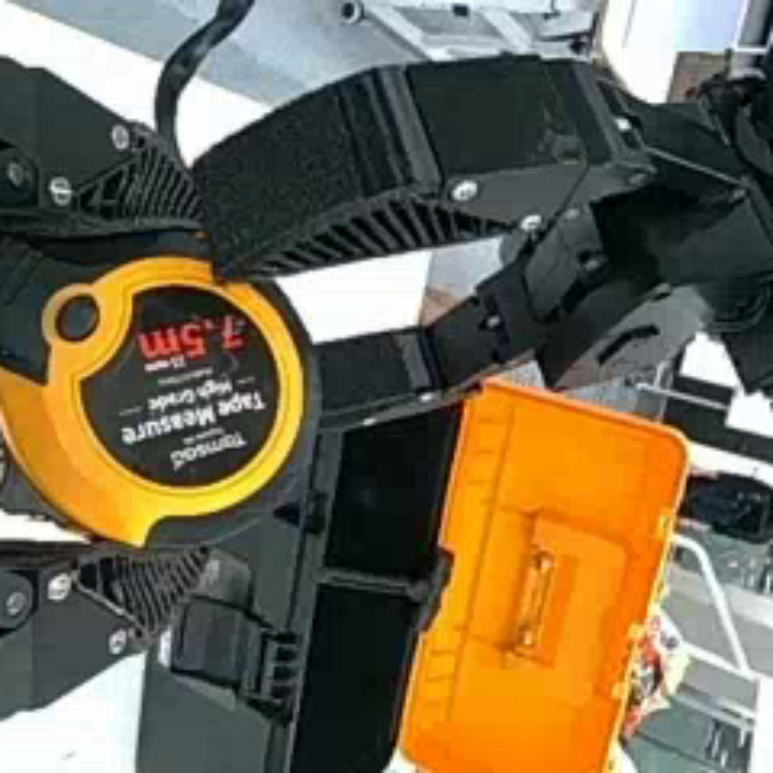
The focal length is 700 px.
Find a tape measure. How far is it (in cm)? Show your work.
Position in the image: (136, 368)
Edges: (122, 239), (122, 539)
Apparent span = 539 - 239 = 300 px
True span: about 7.0 cm
Depth = focal length * true span / apparent span = 700 * 7.0 / 300 = 16.3 cm
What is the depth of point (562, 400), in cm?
57.4
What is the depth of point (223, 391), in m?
0.176
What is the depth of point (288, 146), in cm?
12.6
